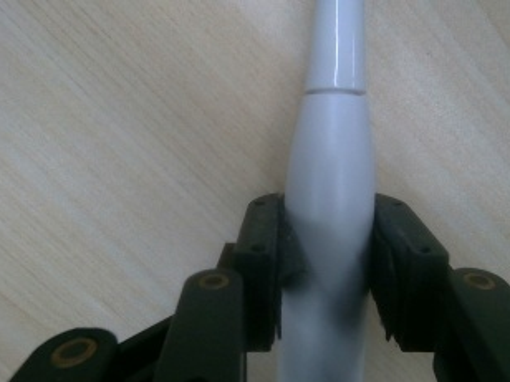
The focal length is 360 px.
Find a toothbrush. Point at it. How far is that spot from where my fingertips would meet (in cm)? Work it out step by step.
Where the fingertips would meet: pixel (318, 225), depth: about 11.2 cm
Toothbrush: pixel (328, 192), depth: about 8.3 cm
Ahead = object depth - fingertip depth = 8.3 - 11.2 = -2.9 cm
Right of the fingertips: about 0.0 cm
Down from the fingertips: about -1.0 cm
Total distance = sqrt(ahead^2 + right^2 + down^2) = sqrt((-2.9)^2 + 0.0^2 + (-1.0)^2) = 3.1 cm
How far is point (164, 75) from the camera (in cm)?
10.6
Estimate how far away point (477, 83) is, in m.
0.104
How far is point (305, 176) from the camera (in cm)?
8.4
